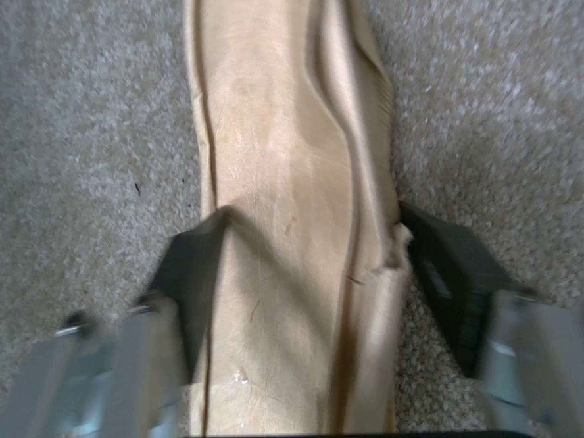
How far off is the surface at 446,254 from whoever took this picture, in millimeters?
93 millimeters

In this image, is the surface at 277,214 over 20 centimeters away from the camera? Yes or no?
No

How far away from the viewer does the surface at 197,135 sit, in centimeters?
14.7 centimeters

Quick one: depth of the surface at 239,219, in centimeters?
13.7 centimeters

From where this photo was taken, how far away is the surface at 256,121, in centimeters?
13.6 centimeters

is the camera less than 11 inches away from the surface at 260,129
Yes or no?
Yes

